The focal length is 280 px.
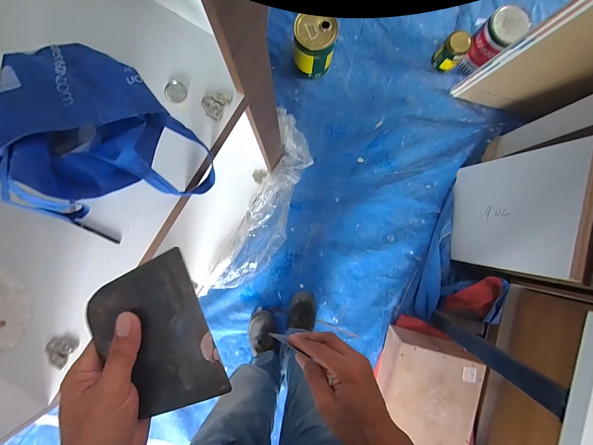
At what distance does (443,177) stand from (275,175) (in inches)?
28.37

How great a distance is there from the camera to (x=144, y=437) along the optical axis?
0.259m

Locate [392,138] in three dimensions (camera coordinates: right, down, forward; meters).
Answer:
(0.415, -0.361, 1.196)

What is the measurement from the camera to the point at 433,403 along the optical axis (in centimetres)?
91.9

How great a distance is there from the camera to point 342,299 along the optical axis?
1.177m

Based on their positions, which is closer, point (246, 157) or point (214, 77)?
point (214, 77)

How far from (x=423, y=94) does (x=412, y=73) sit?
0.353 ft

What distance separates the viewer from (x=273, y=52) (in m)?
1.213

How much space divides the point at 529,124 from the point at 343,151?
0.723 m

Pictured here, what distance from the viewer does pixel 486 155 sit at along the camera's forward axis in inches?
47.87

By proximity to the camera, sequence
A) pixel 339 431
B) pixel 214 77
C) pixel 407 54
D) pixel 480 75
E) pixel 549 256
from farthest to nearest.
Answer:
pixel 407 54, pixel 480 75, pixel 549 256, pixel 214 77, pixel 339 431

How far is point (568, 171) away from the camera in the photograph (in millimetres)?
788

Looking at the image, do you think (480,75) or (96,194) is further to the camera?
(480,75)

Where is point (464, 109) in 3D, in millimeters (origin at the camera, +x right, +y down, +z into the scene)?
(728, -492, 1204)

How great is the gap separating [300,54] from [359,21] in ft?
1.210

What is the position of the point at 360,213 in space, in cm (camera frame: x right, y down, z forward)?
(27.5, -3.7, 119.0)

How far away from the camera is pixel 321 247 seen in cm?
117.1

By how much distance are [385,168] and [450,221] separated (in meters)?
0.340

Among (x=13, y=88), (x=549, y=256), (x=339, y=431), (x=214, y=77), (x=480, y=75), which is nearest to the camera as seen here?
(x=339, y=431)

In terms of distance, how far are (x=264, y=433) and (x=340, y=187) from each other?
88.5 centimetres

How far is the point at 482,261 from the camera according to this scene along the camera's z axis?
102.7cm

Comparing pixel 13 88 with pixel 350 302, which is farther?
pixel 350 302

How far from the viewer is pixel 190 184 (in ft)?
1.759
